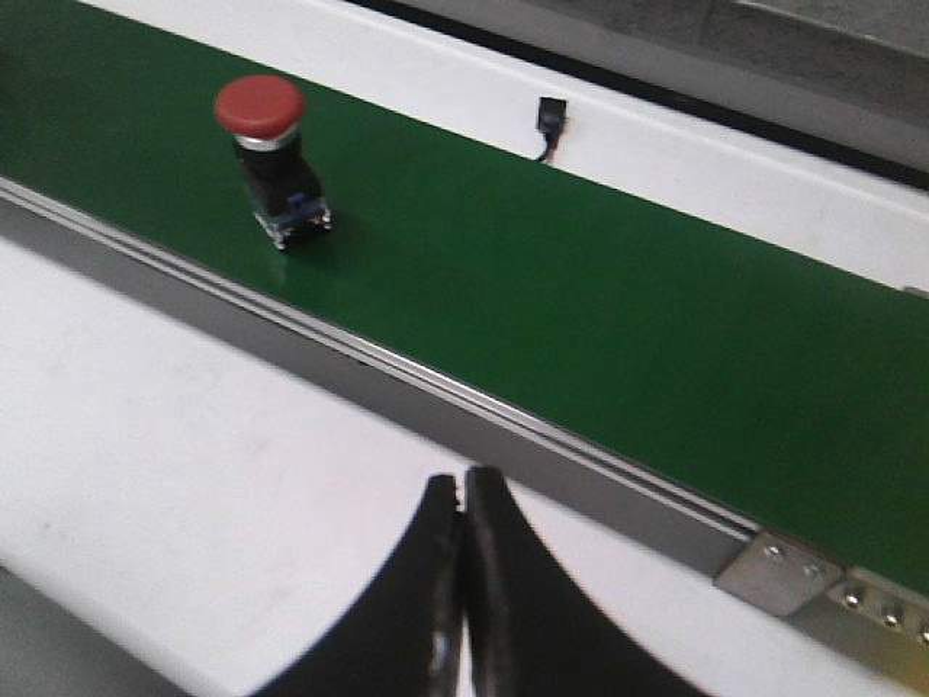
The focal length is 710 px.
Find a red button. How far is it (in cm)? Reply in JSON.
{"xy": [259, 105], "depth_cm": 29.4}
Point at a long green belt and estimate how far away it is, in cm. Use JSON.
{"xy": [741, 366], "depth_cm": 32.0}
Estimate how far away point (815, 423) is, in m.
0.30
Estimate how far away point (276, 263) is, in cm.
35.2
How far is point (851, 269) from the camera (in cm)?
44.7
